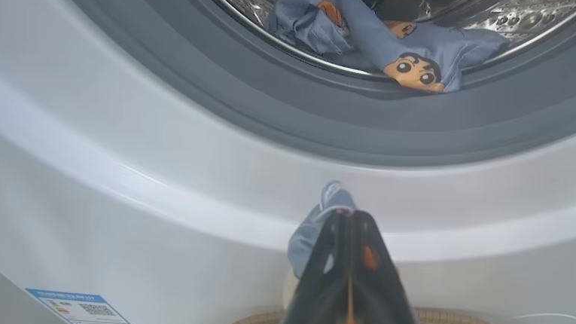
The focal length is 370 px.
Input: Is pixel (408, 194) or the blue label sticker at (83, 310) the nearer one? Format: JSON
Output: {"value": "pixel (408, 194)"}
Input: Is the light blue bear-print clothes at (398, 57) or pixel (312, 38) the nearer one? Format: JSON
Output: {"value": "light blue bear-print clothes at (398, 57)"}
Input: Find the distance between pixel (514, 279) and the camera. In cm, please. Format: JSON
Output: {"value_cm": 25.7}
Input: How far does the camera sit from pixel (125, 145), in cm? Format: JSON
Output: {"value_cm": 22.6}
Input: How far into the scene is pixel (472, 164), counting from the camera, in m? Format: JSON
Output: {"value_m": 0.206}
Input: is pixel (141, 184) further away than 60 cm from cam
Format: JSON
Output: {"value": false}
